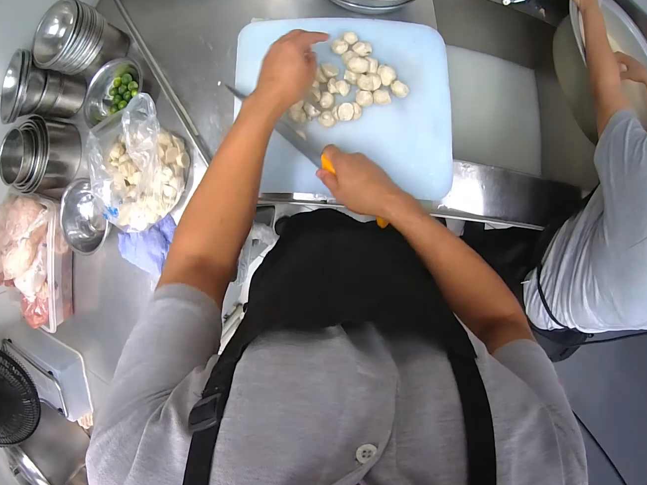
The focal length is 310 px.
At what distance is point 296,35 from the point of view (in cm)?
36.3

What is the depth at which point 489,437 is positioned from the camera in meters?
0.156

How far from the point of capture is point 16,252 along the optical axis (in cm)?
41.7

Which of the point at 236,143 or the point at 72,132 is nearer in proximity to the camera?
the point at 236,143

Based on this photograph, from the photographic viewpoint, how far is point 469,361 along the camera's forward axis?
21.3 centimetres

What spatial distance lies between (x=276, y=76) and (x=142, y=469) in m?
0.434

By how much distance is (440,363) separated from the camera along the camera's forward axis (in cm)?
20.9

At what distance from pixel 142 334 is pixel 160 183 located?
1.125ft

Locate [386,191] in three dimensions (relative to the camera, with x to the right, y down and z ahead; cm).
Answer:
(8.3, -6.6, 38.8)

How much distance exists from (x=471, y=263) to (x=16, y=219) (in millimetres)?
898

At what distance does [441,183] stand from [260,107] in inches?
13.10

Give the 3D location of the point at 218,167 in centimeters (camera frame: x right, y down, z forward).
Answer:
(-12.4, -9.1, 34.2)

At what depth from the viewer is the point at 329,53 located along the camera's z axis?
47.2 centimetres

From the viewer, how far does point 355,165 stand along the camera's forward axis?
0.404 metres

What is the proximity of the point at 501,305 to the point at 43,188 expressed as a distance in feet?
3.323

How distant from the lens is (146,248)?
546 mm

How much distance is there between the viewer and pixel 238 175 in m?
0.347

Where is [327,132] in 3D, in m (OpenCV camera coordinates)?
(0.011, -0.187, 0.494)

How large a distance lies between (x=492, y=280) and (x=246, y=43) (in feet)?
1.848
